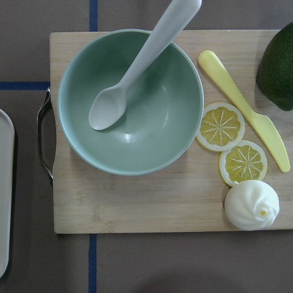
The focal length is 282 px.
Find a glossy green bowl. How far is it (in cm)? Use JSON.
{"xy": [163, 122], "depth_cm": 30.1}
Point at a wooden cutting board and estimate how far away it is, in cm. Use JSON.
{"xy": [163, 207], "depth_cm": 33.8}
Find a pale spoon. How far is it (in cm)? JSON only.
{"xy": [146, 54], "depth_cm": 25.9}
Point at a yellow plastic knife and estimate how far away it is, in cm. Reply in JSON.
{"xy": [246, 116], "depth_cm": 33.2}
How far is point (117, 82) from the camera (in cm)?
31.1
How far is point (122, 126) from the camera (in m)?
0.312
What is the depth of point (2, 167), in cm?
34.9
